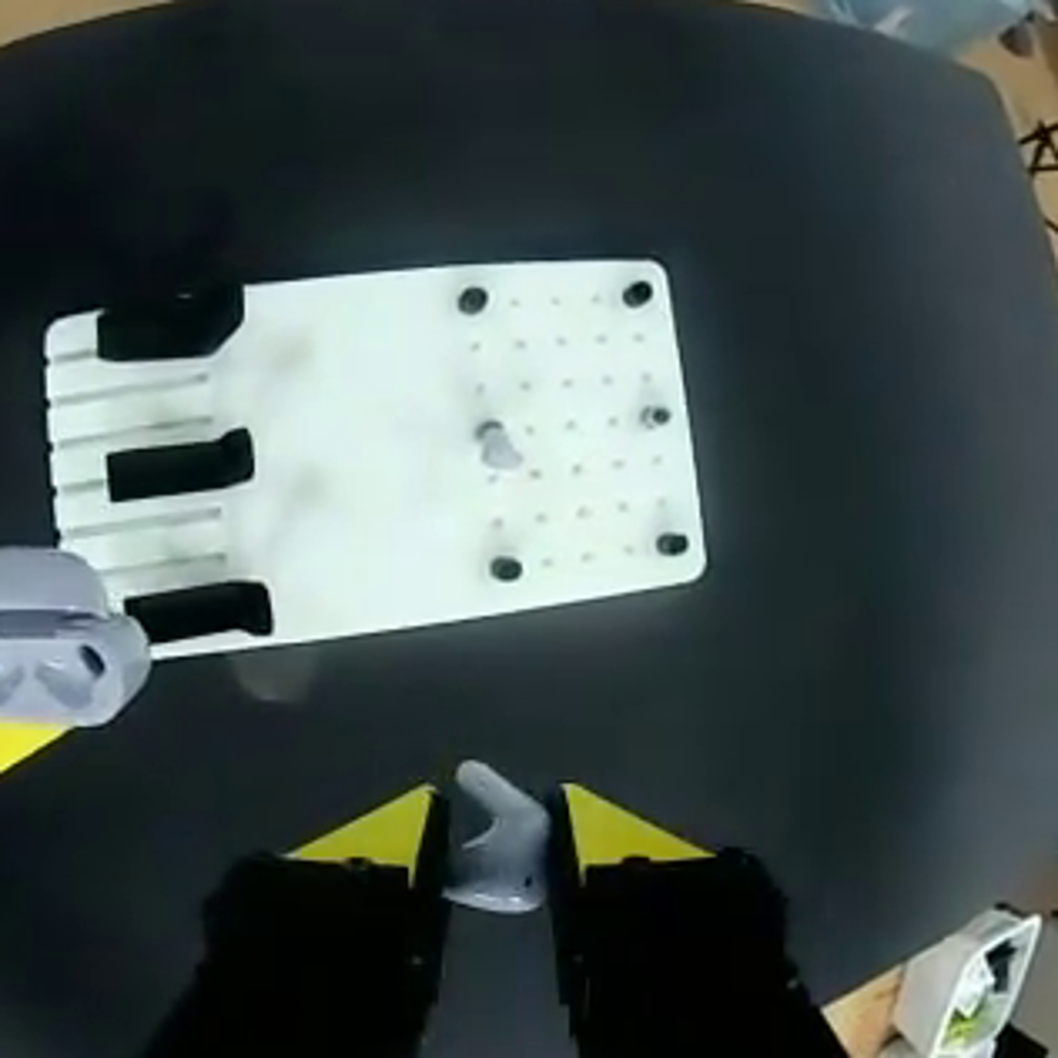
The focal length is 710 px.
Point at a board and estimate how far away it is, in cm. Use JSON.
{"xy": [574, 326], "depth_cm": 31.8}
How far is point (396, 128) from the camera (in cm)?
29.9
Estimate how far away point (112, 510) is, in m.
0.270
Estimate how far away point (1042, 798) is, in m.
0.427
